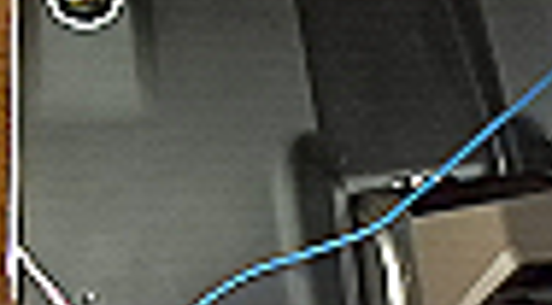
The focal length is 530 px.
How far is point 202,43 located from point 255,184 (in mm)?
126

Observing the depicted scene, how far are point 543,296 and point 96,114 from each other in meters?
0.335

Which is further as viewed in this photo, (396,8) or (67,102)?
(396,8)

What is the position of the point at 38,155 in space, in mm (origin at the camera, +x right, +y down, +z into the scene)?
(-173, 2, 414)

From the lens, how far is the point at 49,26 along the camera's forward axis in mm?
428

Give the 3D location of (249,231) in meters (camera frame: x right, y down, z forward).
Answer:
(-0.019, 0.061, 0.420)

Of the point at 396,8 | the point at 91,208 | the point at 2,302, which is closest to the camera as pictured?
the point at 91,208

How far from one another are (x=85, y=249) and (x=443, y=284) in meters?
0.253

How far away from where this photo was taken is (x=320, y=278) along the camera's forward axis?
39.5 centimetres

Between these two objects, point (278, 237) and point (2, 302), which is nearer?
point (278, 237)

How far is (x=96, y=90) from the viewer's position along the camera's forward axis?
42.8 centimetres

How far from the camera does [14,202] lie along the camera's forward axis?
40.1 centimetres

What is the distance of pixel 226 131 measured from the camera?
17.16 inches

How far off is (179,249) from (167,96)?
4.73 inches

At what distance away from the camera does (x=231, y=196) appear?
0.426 meters

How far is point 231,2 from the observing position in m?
0.459

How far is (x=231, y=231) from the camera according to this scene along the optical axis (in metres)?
0.419
